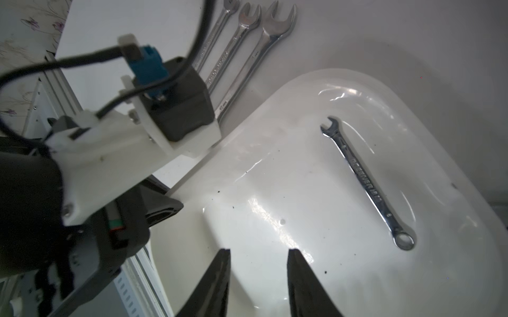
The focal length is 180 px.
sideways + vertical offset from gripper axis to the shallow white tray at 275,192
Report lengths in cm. right 2.2 centimeters; down 2.7 centimeters
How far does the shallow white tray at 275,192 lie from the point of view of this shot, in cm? 18.9 centimeters
